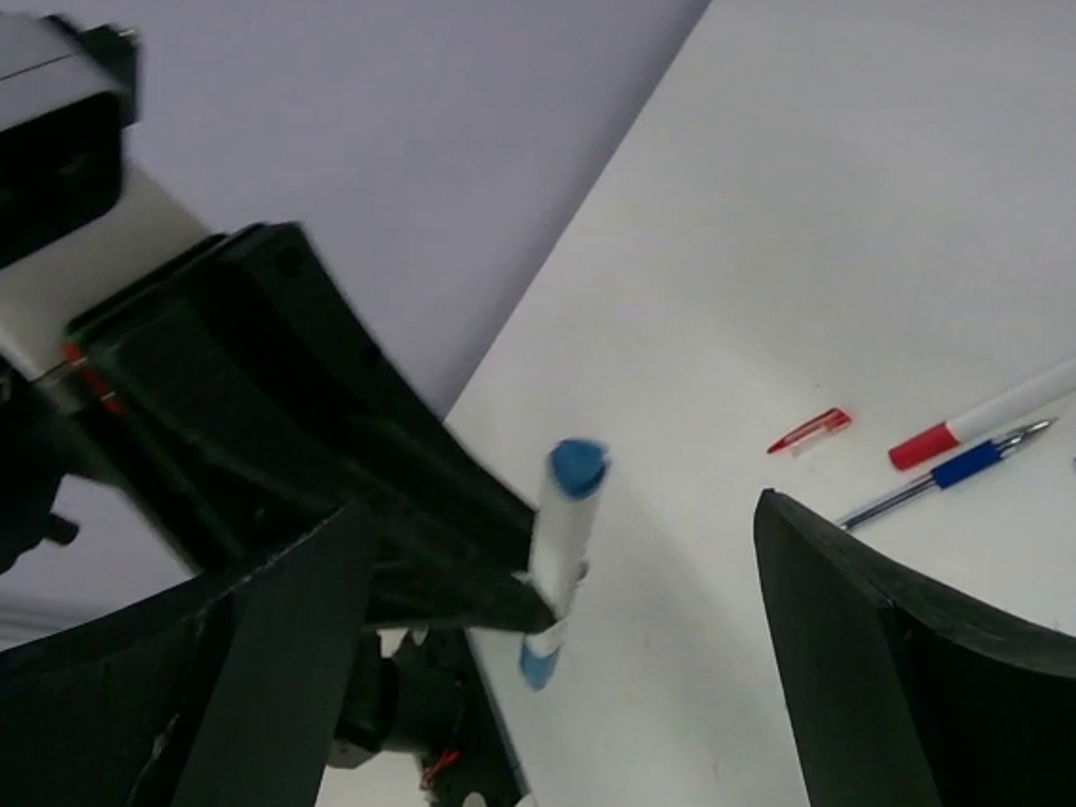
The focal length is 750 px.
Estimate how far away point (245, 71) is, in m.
0.543
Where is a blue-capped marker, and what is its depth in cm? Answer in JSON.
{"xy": [575, 471], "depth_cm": 14.9}
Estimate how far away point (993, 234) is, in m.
0.357
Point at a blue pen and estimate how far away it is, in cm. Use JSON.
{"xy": [985, 456], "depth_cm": 32.0}
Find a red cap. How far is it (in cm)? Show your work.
Pixel: (934, 439)
Edge pixels: (892, 462), (951, 433)
Size in pixels = √((951 − 892)² + (462 − 433)²) = 66 px
Actual size ≈ 2.9 cm
Distance = focal length × actual size / size in pixels = 750 × 2.9 / 66 = 33.0 cm
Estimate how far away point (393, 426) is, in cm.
19.7
